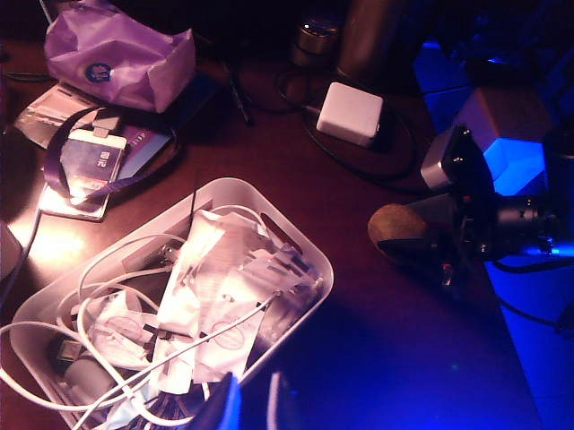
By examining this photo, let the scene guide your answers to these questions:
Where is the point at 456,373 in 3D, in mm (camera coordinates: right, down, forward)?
(166, 162, 421)

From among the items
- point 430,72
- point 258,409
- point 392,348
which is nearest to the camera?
point 258,409

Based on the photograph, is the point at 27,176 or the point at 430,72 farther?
the point at 430,72

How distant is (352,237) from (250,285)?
17.4 cm

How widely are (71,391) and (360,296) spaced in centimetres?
27.9

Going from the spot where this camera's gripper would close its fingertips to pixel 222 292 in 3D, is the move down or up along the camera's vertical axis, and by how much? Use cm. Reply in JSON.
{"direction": "down", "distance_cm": 2.6}

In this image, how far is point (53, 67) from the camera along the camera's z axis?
451mm

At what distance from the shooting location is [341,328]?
1.382 ft

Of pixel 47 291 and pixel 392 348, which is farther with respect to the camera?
pixel 392 348

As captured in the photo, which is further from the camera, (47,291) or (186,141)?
(186,141)

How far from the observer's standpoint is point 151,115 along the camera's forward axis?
0.500 meters

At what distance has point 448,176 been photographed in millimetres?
352

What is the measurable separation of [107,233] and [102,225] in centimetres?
1.1

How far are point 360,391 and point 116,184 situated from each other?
1.083ft

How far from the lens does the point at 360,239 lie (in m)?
0.480

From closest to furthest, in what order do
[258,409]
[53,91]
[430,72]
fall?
[258,409]
[53,91]
[430,72]

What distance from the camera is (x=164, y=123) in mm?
499

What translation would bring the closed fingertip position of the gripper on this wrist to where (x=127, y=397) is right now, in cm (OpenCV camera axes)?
(-10.7, 8.8, 19.0)

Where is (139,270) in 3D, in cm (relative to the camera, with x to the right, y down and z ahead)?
(-14.0, 4.9, 36.8)

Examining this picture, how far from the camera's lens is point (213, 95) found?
54.4cm

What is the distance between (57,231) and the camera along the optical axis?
0.413m

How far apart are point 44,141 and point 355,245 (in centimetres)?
36.8

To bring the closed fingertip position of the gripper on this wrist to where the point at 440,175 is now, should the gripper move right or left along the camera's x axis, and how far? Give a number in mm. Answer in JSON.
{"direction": "right", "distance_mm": 136}

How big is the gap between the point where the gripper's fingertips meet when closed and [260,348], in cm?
26.4

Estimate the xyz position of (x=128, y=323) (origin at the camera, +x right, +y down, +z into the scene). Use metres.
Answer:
(-0.133, 0.087, 0.328)

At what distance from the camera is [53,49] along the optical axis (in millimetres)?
443

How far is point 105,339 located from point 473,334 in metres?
0.367
